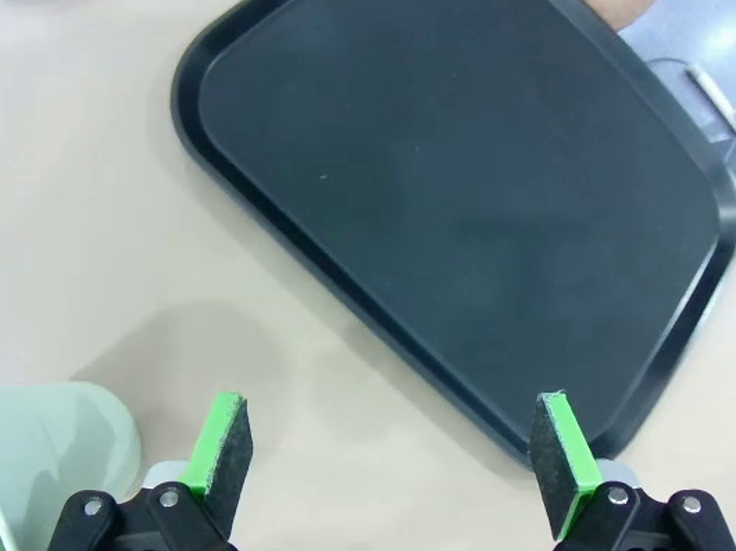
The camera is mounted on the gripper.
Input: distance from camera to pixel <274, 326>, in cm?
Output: I'd say 25cm.
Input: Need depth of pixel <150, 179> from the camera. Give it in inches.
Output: Roughly 10in.
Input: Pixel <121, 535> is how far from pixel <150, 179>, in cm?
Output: Just about 21cm.
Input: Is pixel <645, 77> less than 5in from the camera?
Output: No
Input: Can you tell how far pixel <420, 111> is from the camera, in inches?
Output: Pixel <420, 111> sits about 11in away.
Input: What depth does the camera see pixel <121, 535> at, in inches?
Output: Close to 3in.
